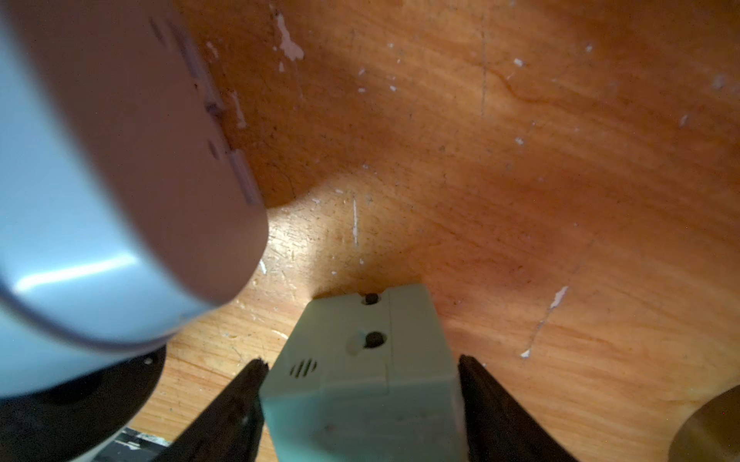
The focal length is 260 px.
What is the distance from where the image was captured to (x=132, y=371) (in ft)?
0.357

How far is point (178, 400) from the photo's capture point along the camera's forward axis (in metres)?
0.163

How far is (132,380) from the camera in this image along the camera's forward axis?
4.20 inches

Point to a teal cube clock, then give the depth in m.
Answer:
(360, 384), 0.074 m

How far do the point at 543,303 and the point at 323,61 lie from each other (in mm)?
148

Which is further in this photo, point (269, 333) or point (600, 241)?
point (269, 333)

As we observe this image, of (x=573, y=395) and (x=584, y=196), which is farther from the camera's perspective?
(x=573, y=395)

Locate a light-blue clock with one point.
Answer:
[100,200]

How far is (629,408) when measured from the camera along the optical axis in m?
0.147

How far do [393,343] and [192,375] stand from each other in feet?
0.462

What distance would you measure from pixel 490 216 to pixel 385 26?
8.6cm

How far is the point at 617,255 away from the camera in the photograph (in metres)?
0.121

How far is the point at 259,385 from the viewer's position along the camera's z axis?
0.277 ft

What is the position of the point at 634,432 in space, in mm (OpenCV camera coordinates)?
(160, 113, 151)

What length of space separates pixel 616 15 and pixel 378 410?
0.151 meters

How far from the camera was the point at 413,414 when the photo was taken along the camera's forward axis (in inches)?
2.85

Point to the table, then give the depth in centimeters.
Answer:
[520,160], 11.1 centimeters

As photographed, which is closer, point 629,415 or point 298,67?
point 298,67

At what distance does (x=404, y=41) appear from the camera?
0.101 meters

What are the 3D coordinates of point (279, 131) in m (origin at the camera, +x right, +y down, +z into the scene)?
(-0.036, -0.038, 0.113)
